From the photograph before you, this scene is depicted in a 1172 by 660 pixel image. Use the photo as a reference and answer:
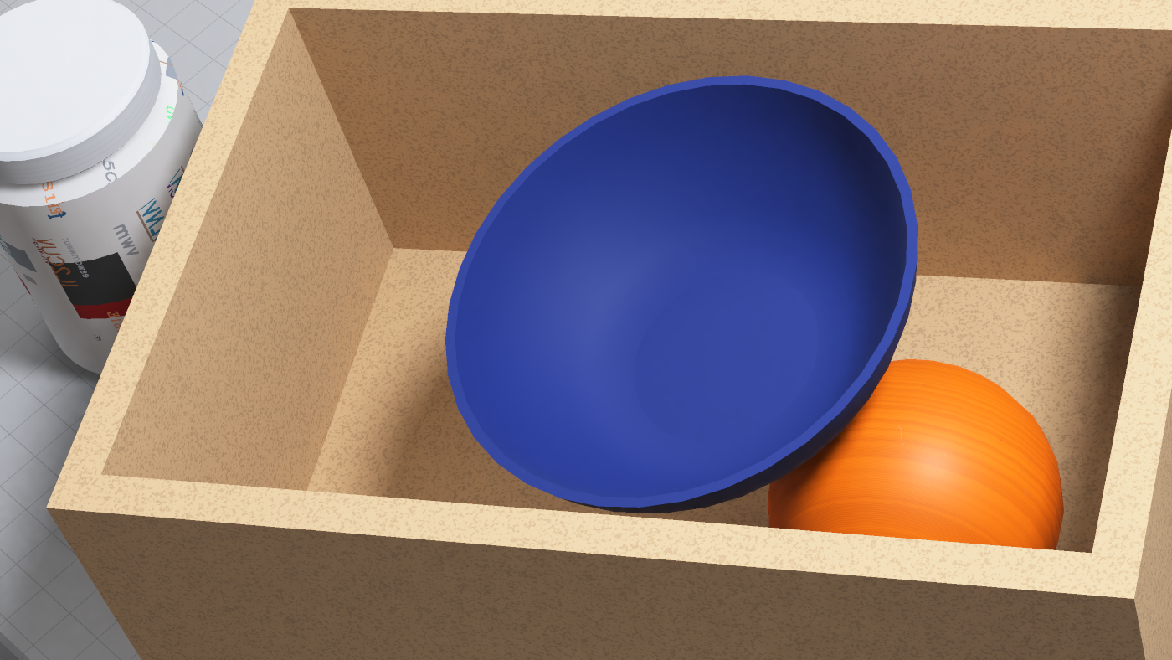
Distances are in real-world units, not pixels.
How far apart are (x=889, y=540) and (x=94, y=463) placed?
227 mm

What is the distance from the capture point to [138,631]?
3.068 feet

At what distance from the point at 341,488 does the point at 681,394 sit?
14.8 centimetres

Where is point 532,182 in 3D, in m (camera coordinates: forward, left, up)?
(0.934, 0.016, 0.043)

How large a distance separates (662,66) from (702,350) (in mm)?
96

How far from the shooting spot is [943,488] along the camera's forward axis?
34.45 inches

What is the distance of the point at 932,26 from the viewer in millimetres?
925

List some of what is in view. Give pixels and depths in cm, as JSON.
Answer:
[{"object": "bowl", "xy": [684, 296], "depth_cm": 93.9}]

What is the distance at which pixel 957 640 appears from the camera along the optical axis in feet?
2.71

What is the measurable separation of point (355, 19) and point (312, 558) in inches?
7.59

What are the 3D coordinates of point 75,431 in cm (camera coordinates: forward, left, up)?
(106.6, 16.8, -3.4)

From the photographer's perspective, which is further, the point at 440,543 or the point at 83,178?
the point at 83,178

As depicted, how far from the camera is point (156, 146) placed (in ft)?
3.30

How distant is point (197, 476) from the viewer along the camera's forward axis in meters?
0.95

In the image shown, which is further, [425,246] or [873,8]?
[425,246]

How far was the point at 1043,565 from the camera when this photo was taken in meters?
0.80

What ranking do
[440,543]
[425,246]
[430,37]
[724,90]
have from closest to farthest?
[440,543]
[724,90]
[430,37]
[425,246]

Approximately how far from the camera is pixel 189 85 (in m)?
1.16
